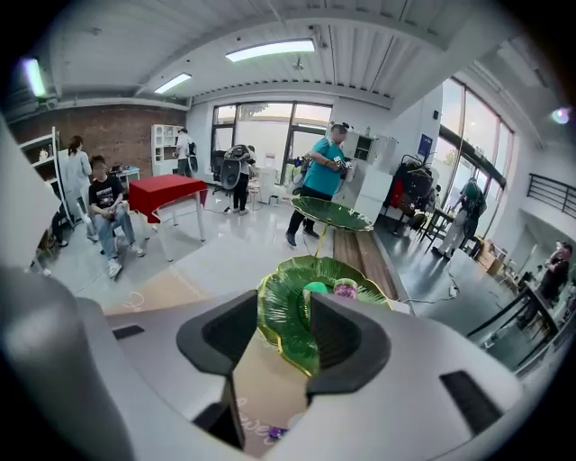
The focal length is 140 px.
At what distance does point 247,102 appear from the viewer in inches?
114.19

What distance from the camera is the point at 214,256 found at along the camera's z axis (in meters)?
0.46

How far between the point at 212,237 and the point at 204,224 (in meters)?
0.41

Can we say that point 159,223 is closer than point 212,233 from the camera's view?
Yes

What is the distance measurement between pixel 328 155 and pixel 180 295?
1680 millimetres

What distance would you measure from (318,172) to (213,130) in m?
4.22

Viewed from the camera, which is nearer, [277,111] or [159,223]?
[159,223]

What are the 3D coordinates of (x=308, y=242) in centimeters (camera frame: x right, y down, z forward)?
(35.5, 24.0, 206.9)

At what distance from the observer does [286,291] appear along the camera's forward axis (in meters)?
0.19

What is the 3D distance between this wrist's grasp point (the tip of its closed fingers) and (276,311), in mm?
75

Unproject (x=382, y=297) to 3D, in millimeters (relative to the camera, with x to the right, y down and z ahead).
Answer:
(166, 120, 186)

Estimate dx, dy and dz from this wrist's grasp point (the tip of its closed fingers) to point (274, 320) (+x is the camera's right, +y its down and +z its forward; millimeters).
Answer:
(-6, 60, 38)

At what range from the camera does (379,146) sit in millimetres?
1903

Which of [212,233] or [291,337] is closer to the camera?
[291,337]

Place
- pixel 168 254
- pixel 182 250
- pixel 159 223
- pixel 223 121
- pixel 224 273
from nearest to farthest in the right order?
pixel 224 273
pixel 159 223
pixel 168 254
pixel 182 250
pixel 223 121

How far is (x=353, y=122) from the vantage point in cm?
222.6

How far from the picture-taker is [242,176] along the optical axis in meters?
2.22

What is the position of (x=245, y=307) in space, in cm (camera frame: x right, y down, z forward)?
(-2.5, 5.1, 7.8)

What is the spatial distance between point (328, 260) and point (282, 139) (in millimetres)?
3702

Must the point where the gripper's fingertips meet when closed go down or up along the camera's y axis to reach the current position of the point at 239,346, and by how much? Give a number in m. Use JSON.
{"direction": "down", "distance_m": 0.023}

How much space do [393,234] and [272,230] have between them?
230.1 cm

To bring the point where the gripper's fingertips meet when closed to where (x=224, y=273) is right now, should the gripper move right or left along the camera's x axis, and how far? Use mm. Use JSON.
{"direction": "left", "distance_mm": 186}

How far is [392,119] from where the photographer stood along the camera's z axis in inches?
75.06

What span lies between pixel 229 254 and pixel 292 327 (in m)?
0.40

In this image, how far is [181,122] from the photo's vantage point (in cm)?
319.8

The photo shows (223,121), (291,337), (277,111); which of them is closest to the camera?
(291,337)

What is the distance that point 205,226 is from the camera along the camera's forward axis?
78.32 inches
